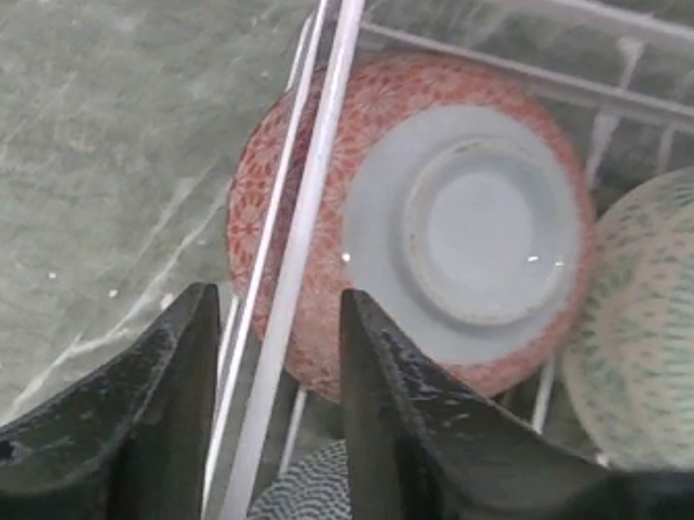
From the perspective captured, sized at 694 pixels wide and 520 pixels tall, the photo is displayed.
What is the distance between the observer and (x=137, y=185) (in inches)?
11.71

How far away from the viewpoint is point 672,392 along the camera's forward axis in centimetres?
24.4

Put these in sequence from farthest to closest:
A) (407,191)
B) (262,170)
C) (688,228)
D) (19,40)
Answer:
(19,40) > (688,228) > (262,170) > (407,191)

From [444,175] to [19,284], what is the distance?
168 mm

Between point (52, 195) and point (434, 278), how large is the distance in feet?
0.515

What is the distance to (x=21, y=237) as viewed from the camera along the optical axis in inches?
11.41

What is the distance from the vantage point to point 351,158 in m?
0.214

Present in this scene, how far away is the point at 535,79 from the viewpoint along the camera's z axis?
0.327m

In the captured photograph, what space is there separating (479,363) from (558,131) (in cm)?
7.1

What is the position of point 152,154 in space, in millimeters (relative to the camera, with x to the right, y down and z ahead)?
(-73, -40, 298)

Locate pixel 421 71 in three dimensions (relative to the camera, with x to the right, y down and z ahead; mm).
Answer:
(21, -53, 227)

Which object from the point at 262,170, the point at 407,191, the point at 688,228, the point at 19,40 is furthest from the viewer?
the point at 19,40

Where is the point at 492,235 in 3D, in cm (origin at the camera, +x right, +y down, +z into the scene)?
(3.7, -0.7, 21.4)

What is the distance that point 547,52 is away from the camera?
328mm

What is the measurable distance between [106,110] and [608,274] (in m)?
0.185

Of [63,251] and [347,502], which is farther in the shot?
[63,251]

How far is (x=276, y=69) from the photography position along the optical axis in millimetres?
307

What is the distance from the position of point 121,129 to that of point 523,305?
164 mm

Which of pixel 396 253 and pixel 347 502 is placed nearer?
pixel 396 253

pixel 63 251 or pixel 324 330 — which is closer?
pixel 324 330

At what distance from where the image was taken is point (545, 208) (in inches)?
8.52

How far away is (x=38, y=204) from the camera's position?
0.291 metres

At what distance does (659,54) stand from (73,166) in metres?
0.239
